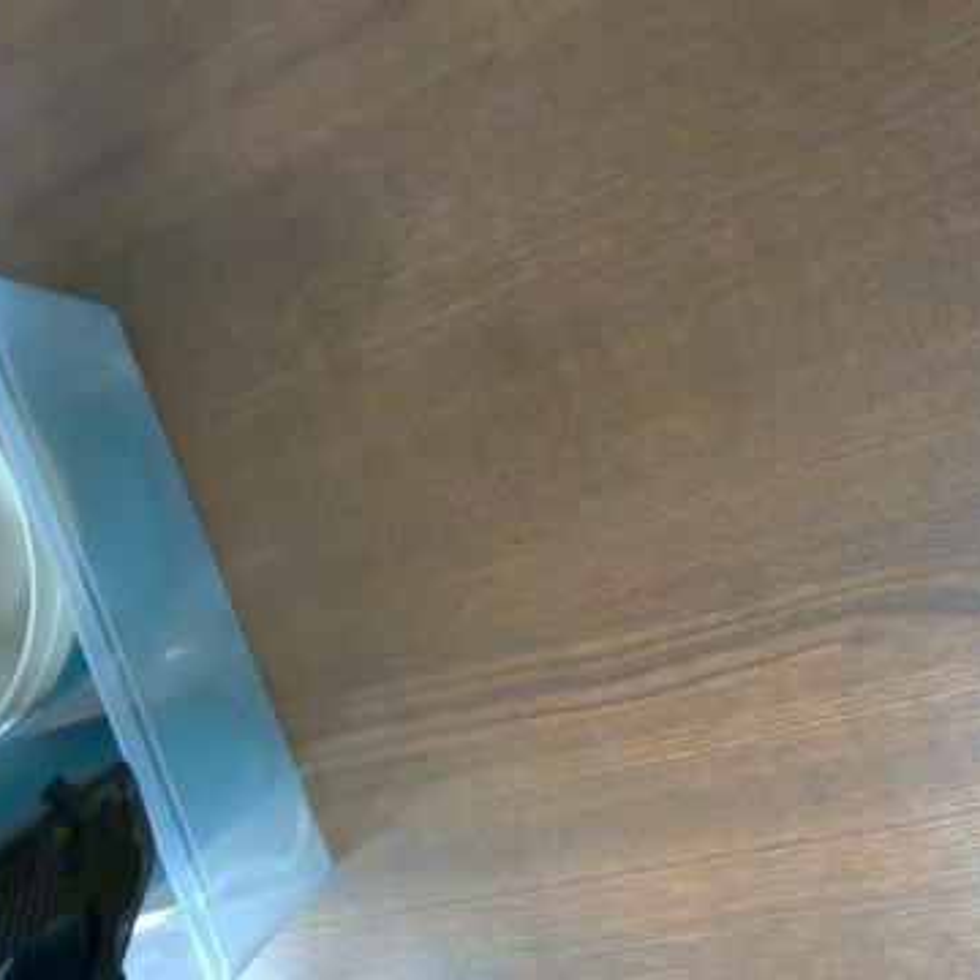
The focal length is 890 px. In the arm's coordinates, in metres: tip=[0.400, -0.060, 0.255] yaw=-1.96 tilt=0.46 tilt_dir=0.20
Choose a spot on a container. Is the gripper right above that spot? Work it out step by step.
Container: pixel (178, 698)
Where the gripper would land: (754, 546)
Gap right in the image ~ -0.220 m
Gap up in the image ~ -0.063 m
Image right, in the arm's axes = (cos(yaw), sin(yaw)) = (cos(-1.96), sin(-1.96)) = (-0.379, -0.925)
Image up, in the arm's axes = (-sin(yaw), cos(yaw)) = (0.925, -0.379)
Move = gap right * image right + gap up * image up = -0.220 * (-0.379, -0.925) + (-0.063) * (0.925, -0.379) = (0.025, 0.227) m
New position = tip + move = (0.400, -0.060) + (0.025, 0.227) = (0.425, 0.167) m
Length of the move = sqrt(0.025**2 + 0.227**2) = 0.228 m
Lined up (within 0.02 m)? 0.228 >= 0.02, so no
